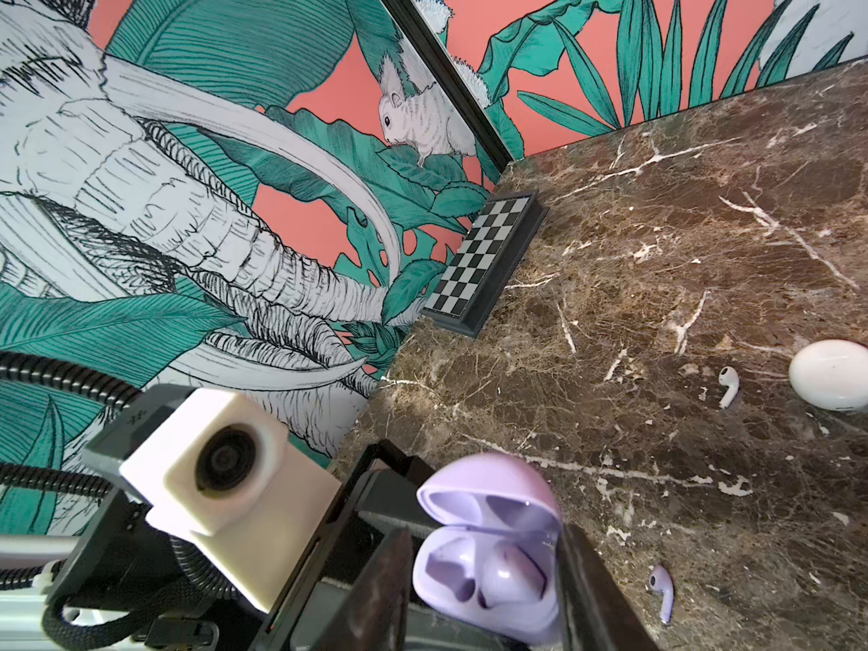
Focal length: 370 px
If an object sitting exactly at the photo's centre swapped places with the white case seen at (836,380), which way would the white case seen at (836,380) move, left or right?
left
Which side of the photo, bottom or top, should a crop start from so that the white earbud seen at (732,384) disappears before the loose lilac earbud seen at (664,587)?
top
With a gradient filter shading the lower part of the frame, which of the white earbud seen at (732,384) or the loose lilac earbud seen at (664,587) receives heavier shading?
the loose lilac earbud
